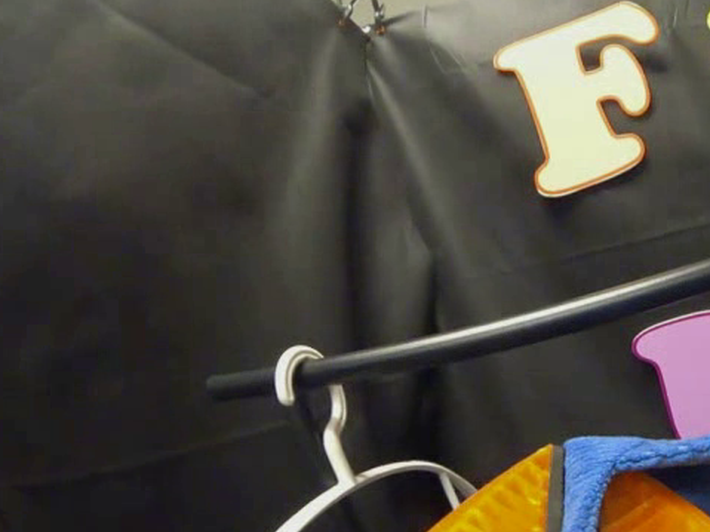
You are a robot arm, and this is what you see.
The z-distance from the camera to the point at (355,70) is 73.2cm.
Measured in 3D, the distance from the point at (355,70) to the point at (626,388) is 69.0cm.
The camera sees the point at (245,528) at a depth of 29.0cm.
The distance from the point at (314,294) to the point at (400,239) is 21.6cm.
